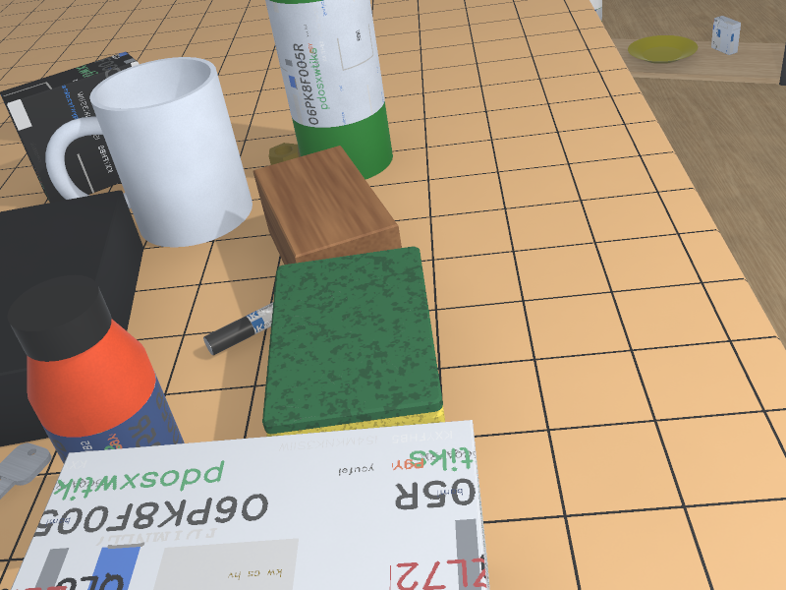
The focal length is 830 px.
What is the depth value of the mug near [165, 150]? -> 45.5 centimetres.
distance from the battery near [239, 329] to point [443, 522]? -> 21.0 centimetres.
How far off is the battery near [239, 329] from whoever took this picture? -> 40.7 centimetres.
